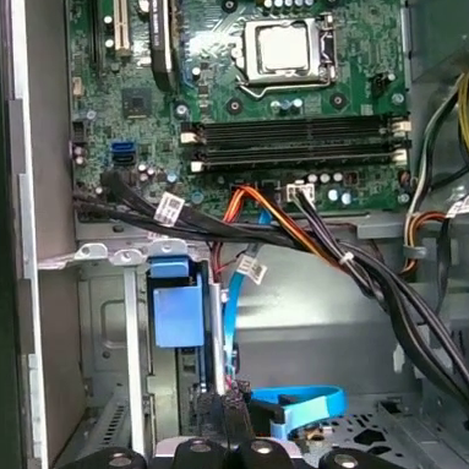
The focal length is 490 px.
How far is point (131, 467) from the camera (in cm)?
10.3
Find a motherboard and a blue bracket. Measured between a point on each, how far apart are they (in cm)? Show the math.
Motherboard: pixel (236, 53), depth ~ 35.2 cm
Blue bracket: pixel (312, 402), depth ~ 17.9 cm
Gap in the image plane ~ 19.1 cm
Depth gap = 35.2 - 17.9 = 17.3 cm
Straight-line distance = sqrt(gap in the image plane**2 + depth gap**2) = sqrt(19.1**2 + 17.3**2) = 25.8 cm
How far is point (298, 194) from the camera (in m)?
0.322
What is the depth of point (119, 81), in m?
0.355
